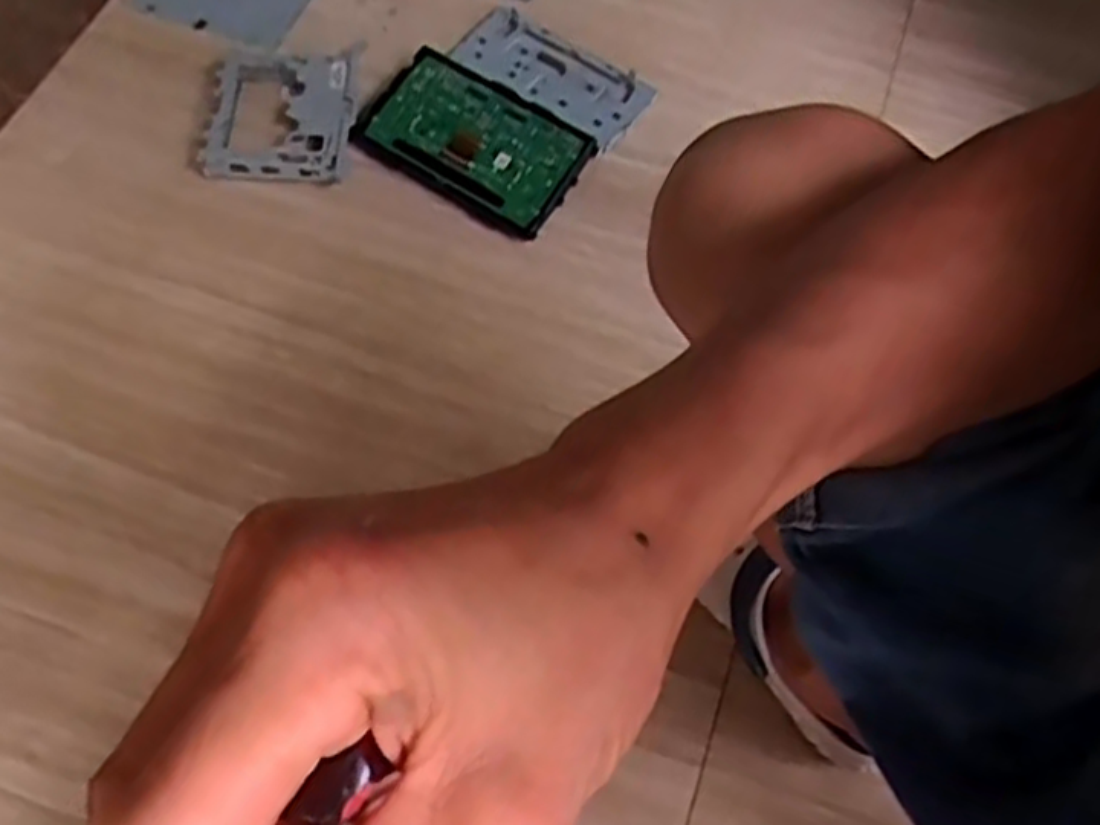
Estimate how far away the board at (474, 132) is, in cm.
89.3
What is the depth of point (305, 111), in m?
0.888
